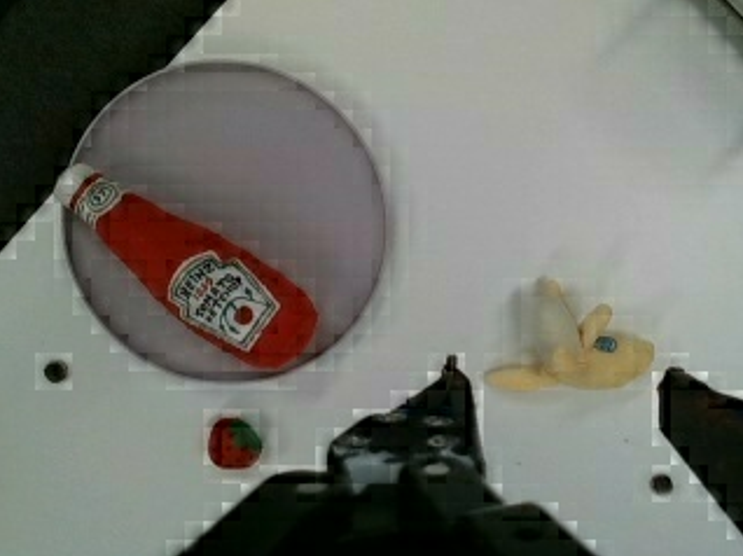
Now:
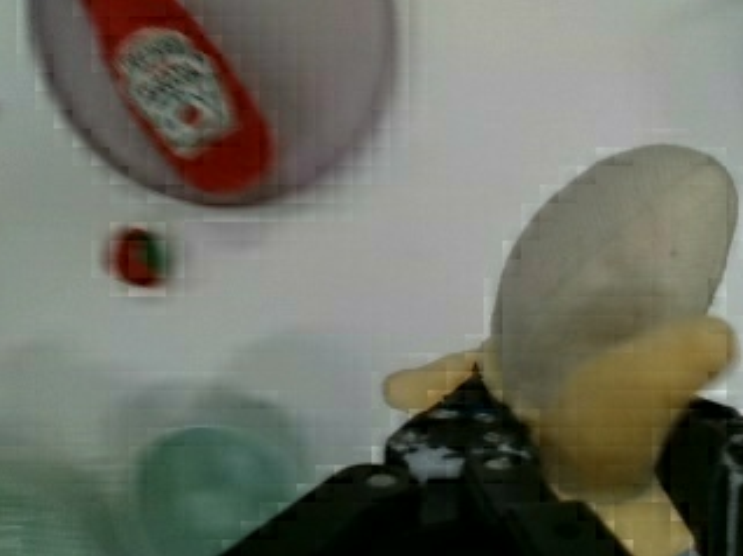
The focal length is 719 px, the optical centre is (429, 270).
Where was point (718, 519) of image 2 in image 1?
on the gripper
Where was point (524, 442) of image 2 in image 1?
on the gripper
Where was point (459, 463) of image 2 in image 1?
on the gripper
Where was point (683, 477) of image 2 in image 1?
on the gripper
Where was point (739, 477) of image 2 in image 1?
on the gripper
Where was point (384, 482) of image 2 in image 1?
on the gripper
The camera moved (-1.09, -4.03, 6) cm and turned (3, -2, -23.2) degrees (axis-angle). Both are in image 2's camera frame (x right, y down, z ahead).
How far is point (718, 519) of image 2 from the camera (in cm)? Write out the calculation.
Same point in image 1: it moves with the camera, so can't triangulate
Estimated depth ≈ 12.9 cm
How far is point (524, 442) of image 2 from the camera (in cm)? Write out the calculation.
Same point in image 1: it moves with the camera, so can't triangulate
Estimated depth ≈ 12.5 cm
